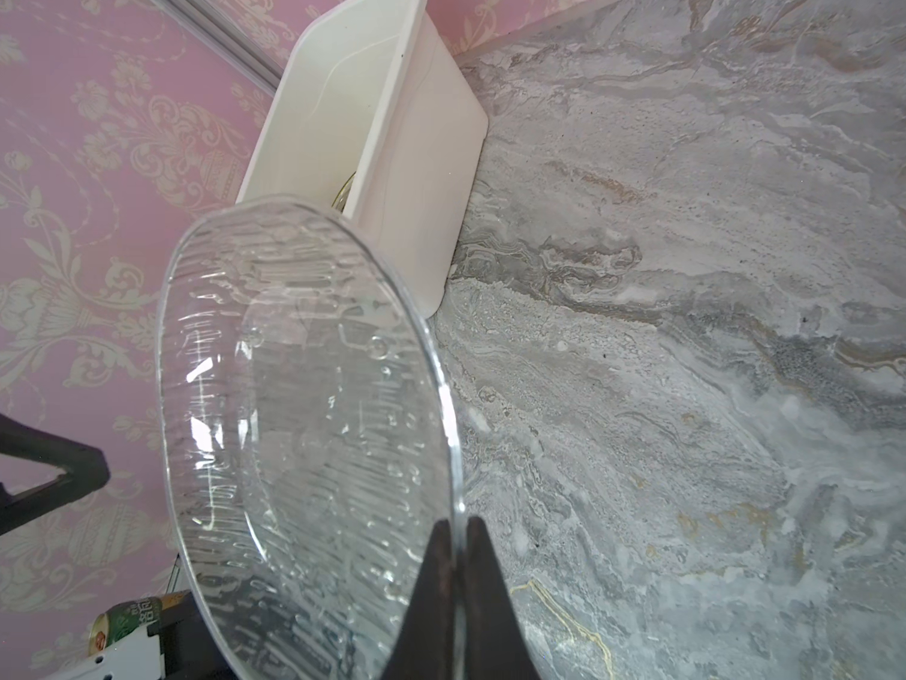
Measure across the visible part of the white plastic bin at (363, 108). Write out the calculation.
True span ≈ 26.8 cm
Opposite edges: (277, 90), (476, 165)
Span in the image = √((476 - 277)² + (165 - 90)²) = 213 px
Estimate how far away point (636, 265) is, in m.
0.381
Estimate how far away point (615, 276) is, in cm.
38.9
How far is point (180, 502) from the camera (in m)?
0.152
